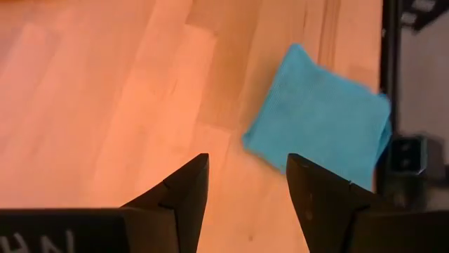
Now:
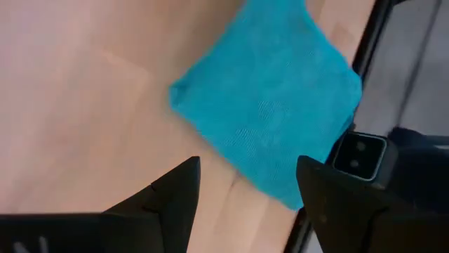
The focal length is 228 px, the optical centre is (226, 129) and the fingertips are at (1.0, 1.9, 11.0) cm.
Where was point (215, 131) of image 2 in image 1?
[277, 157]
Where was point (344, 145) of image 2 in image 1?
[393, 150]
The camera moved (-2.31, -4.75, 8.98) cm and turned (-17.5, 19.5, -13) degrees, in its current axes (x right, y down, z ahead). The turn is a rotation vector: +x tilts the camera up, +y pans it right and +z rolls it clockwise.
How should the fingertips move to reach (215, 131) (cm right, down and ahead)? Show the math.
Match in image 1: (277, 157)
Lens distortion: small
With the camera's turn undone = (277, 157) rotated by (17.5, -19.5, 13) degrees = (199, 89)
Disparity in y = 89 - 131 = -42 px
Pixels from centre = 89 - 129 = -40 px
Depth = (focal length × move down - pixels from centre × move ahead) / disparity = (228 × (-4.75) - (-40) × 8.98) / (-42) = (-1083 - (-359.2)) / (-42) = -723.8 / (-42) = 17.2 cm
Right of the camera = (x - centre x) × depth / focal length = (215 - 226) × 17.2 / 228 = -0.8 cm
Down from the camera = (y - centre y) × depth / focal length = (131 - 129) × 17.2 / 228 = 0.2 cm
From the fingertips = (right, down, depth) - fingertips = (-0.8, 0.2, 17.2) - (1.0, 1.9, 11.0) = (-1.8, -1.7, 6.2) cm
Between the fingers? no
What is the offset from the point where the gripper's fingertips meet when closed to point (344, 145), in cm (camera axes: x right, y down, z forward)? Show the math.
Match in image 1: (393, 150)
Lens distortion: small
With the camera's turn undone = (393, 150) rotated by (17.5, -19.5, 13) degrees = (295, 105)
Disparity in x = 295 - 344 = -49 px
Pixels from centre = 295 - 226 = 69 px
Depth = (focal length × move right - pixels from centre × move ahead) / disparity = (228 × (-2.31) - 69 × 8.98) / (-49) = (-526.68 - 619.62) / (-49) = -1146.3 / (-49) = 23.4 cm
Right of the camera = (x - centre x) × depth / focal length = (344 - 226) × 23.4 / 228 = 12.1 cm
Down from the camera = (y - centre y) × depth / focal length = (145 - 129) × 23.4 / 228 = 1.6 cm
From the fingertips = (right, down, depth) - fingertips = (12.1, 1.6, 23.4) - (1.0, 1.9, 11.0) = (11.1, -0.3, 12.4) cm
Between the fingers? no
